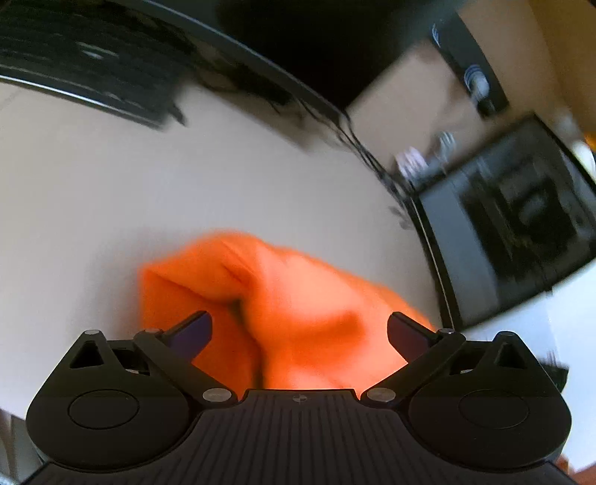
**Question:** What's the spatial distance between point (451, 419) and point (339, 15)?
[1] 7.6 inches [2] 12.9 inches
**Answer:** [2] 12.9 inches

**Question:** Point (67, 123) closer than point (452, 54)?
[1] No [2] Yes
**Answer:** [2] Yes

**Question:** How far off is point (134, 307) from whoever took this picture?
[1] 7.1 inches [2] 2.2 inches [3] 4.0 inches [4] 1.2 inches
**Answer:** [1] 7.1 inches

